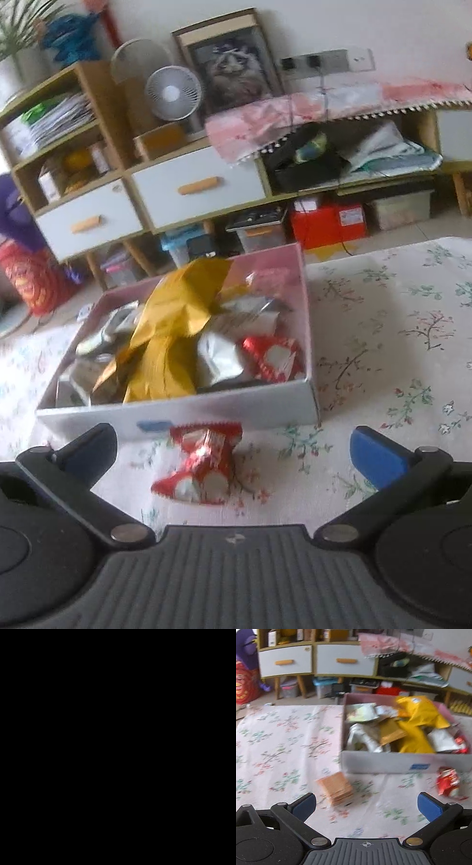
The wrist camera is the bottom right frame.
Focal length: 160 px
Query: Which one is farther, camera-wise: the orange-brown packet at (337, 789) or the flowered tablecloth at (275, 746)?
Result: The more distant is the flowered tablecloth.
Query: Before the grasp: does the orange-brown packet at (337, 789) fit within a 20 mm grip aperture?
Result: no
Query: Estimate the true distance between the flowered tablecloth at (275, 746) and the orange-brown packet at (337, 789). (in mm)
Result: Close to 160 mm.
